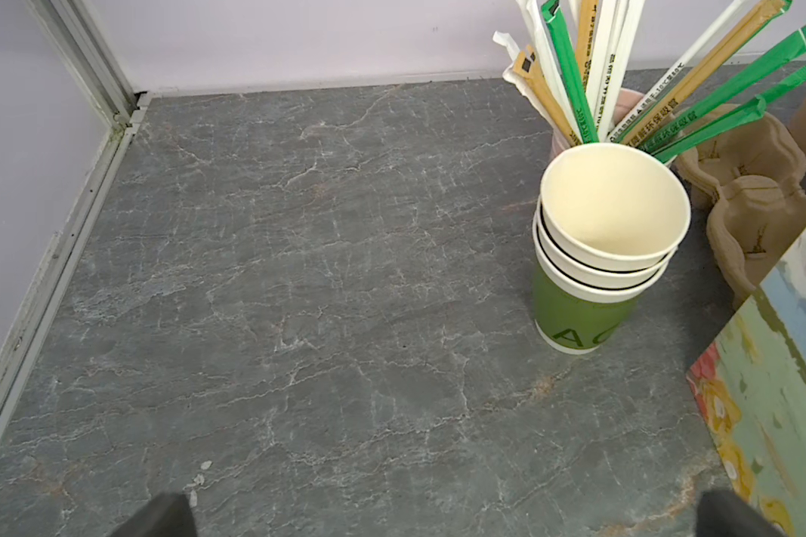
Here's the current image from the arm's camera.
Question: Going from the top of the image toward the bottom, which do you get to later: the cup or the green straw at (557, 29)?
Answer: the cup

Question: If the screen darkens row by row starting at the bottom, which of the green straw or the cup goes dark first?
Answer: the cup

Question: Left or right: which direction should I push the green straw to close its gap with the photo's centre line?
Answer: left

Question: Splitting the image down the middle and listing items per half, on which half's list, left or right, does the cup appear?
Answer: right

